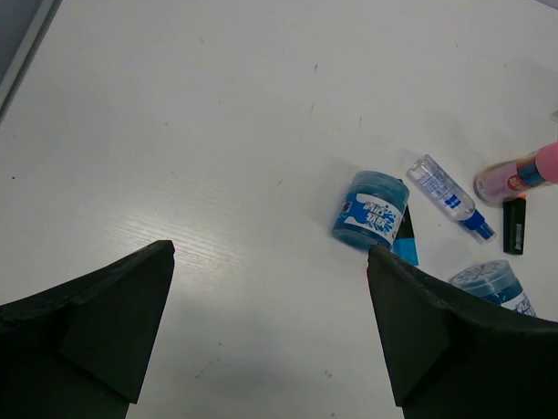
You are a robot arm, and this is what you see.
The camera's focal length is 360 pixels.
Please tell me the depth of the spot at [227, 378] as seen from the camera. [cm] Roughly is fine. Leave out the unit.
35

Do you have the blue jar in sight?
yes

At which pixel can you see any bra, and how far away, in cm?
bra not visible

